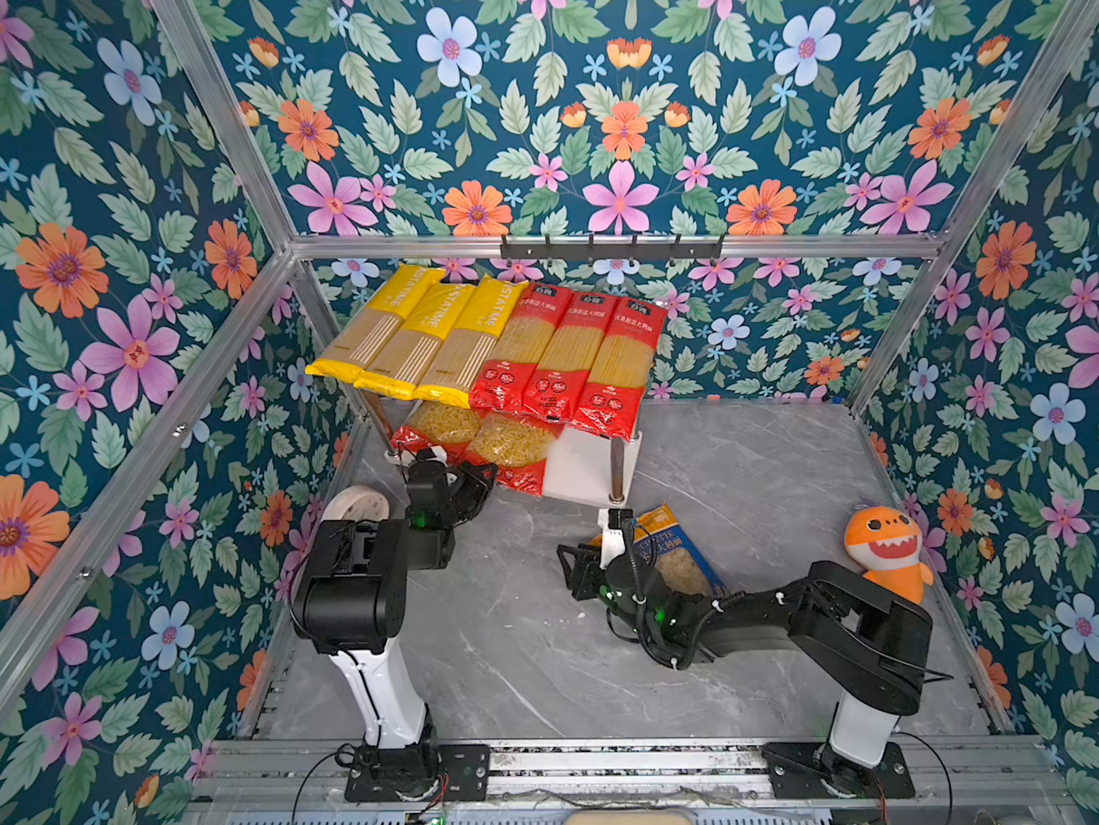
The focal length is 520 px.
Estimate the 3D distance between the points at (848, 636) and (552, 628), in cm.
54.3
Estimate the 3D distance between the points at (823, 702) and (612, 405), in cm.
58.8
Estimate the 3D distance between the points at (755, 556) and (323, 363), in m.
0.816
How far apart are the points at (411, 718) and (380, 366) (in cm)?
48.3
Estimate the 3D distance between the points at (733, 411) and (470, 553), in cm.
68.4
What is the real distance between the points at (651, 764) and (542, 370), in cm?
60.8
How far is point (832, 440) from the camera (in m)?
1.159
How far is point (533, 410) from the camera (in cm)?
72.7
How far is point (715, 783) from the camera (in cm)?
74.8
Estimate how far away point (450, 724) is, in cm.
80.9
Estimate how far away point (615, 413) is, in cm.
70.3
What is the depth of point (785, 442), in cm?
116.1
